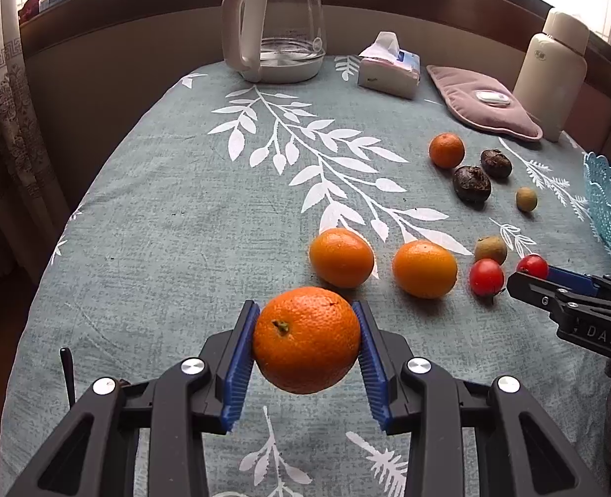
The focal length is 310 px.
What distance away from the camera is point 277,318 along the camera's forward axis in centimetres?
9.8

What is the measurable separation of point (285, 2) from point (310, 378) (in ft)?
1.546

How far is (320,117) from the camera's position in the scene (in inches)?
13.21

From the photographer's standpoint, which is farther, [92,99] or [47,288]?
[92,99]

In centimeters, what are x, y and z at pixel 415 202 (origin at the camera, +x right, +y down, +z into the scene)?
(9.8, -4.0, 25.8)

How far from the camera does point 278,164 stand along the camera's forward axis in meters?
0.274

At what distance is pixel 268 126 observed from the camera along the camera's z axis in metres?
0.315

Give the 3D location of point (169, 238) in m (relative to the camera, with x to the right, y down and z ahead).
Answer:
(-0.100, -0.006, 0.208)

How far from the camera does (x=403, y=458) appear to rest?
0.421 ft

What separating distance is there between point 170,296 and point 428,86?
1.698 feet

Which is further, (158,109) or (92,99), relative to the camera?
(92,99)

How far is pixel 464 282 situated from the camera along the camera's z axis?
206 millimetres

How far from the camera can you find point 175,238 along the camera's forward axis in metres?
0.209

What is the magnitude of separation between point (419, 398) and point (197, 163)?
0.866ft

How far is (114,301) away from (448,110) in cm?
47.6

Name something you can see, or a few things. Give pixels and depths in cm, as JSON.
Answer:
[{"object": "orange", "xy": [306, 340], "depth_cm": 9.2}]

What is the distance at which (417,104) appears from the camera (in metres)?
0.387

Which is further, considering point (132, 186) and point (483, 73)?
point (483, 73)
